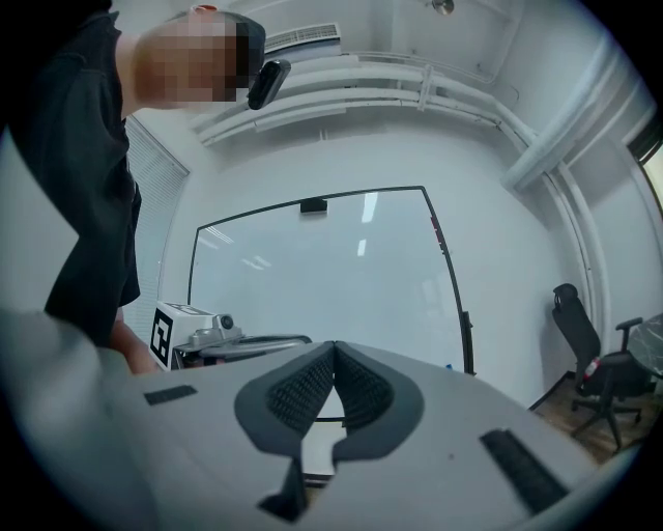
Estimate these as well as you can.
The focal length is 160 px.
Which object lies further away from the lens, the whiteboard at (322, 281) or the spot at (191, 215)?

the spot at (191, 215)

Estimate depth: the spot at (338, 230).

~61.3 cm

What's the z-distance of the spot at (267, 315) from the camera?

~55.1 cm

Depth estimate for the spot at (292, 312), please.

~54.6 cm

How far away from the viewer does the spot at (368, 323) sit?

~51.4 cm

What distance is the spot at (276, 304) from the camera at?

~55.9 cm

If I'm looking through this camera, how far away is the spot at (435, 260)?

~54.9 cm

